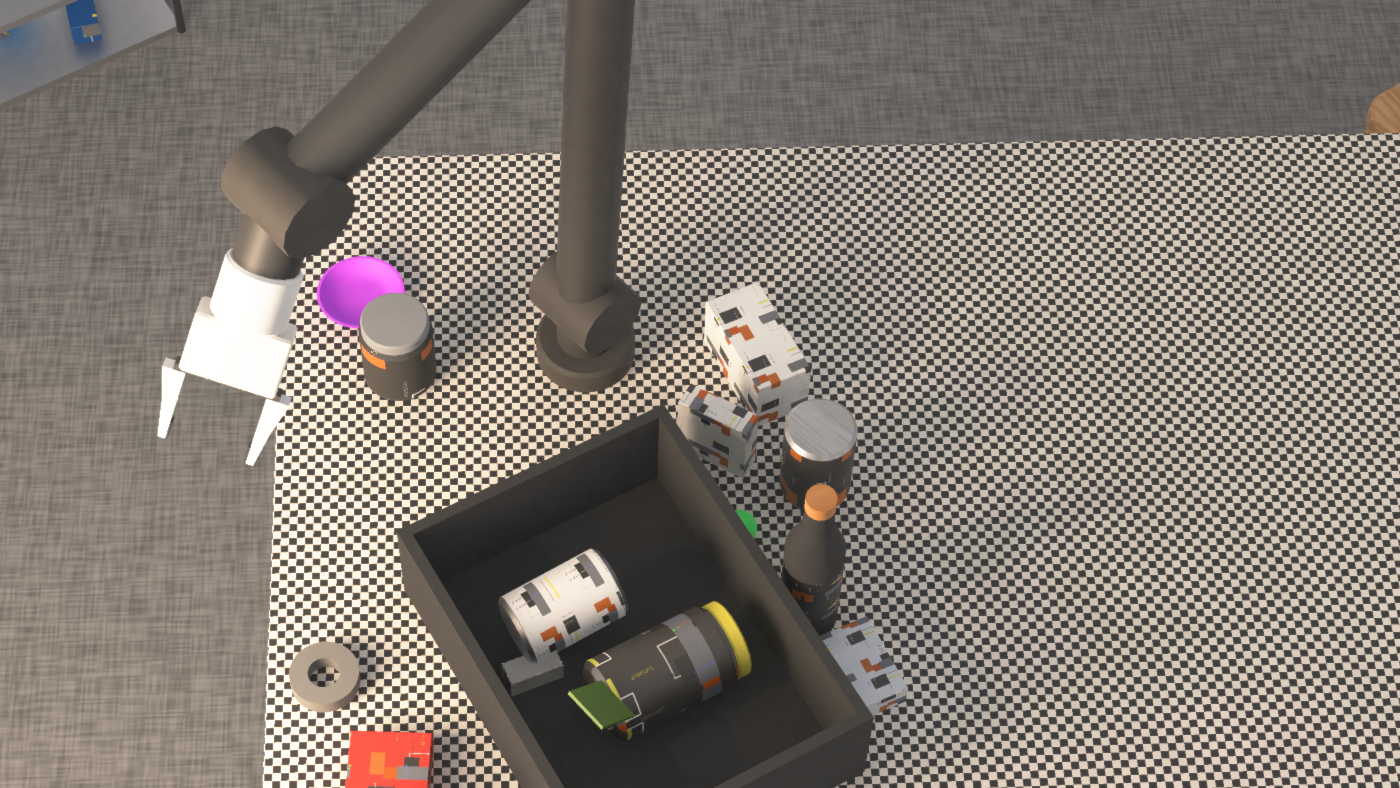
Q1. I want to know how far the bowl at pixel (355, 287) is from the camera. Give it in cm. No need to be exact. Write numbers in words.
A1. three hundred four centimetres

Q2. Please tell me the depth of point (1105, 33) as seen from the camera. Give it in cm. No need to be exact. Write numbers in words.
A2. four hundred thirty-six centimetres

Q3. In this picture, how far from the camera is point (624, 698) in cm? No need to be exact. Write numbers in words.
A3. two hundred seventy centimetres

